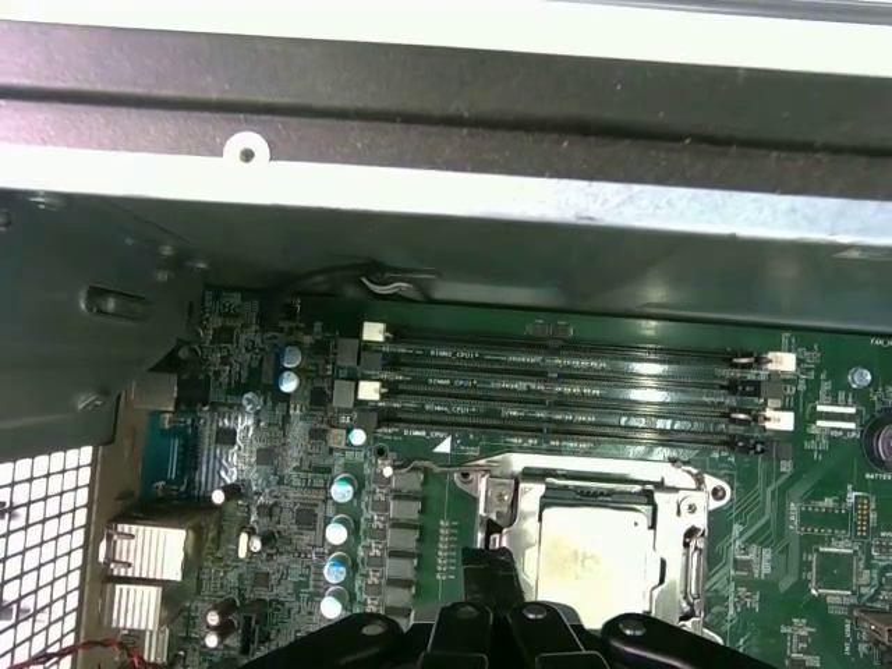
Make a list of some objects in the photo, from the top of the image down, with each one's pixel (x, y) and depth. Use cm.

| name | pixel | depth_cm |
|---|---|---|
| cylindrical capacitor | [290, 356] | 19.9 |
| cylindrical capacitor | [289, 382] | 19.9 |
| cylindrical capacitor | [357, 436] | 19.7 |
| green motherboard | [342, 442] | 20.2 |
| cylindrical capacitor | [343, 489] | 19.6 |
| cylindrical capacitor | [227, 492] | 19.5 |
| cylindrical capacitor | [339, 530] | 19.5 |
| cylindrical capacitor | [265, 540] | 19.6 |
| cylindrical capacitor | [336, 567] | 19.4 |
| cylindrical capacitor | [333, 605] | 19.4 |
| cylindrical capacitor | [220, 611] | 19.2 |
| cylindrical capacitor | [215, 637] | 18.9 |

